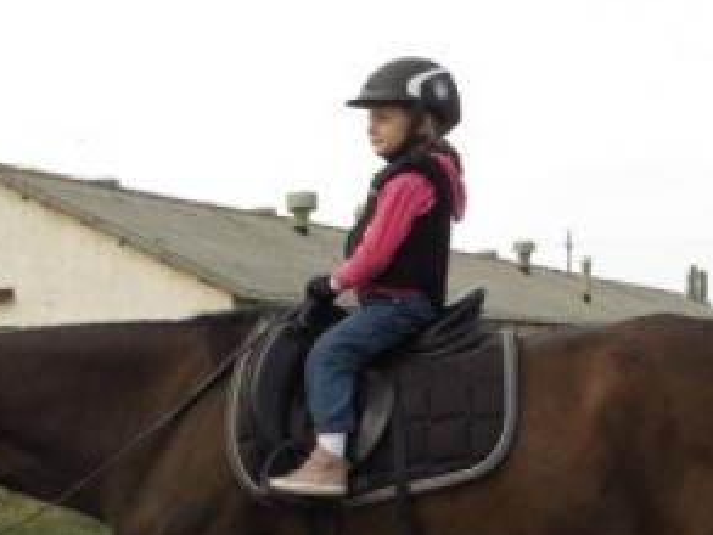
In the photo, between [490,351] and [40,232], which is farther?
[40,232]

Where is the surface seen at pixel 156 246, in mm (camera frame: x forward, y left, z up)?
(19306, 3302, 328)

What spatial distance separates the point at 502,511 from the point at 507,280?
32.2m

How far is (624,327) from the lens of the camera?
400cm

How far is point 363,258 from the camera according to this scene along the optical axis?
3.85 metres

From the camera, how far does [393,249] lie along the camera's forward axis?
3858mm

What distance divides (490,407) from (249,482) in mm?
827

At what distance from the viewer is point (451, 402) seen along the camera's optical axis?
12.5 feet

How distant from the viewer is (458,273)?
1291 inches

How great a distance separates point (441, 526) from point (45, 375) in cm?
155

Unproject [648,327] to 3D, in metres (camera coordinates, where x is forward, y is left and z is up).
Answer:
(3.93, -0.99, -0.20)

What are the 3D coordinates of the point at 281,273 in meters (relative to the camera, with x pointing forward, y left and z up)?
(20.90, 1.36, -0.12)

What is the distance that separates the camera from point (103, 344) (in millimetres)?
4270

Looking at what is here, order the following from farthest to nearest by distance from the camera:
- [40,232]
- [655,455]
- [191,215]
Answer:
[191,215]
[40,232]
[655,455]

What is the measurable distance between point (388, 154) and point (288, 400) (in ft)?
3.13

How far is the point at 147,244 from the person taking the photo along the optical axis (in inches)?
760

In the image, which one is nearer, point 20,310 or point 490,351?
point 490,351

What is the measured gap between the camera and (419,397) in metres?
3.83

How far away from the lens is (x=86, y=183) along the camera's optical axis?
77.0 ft

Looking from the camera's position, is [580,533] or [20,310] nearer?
[580,533]

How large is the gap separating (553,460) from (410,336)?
65 cm

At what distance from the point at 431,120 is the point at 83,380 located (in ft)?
5.12

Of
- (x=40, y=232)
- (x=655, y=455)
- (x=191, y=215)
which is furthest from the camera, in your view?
(x=191, y=215)
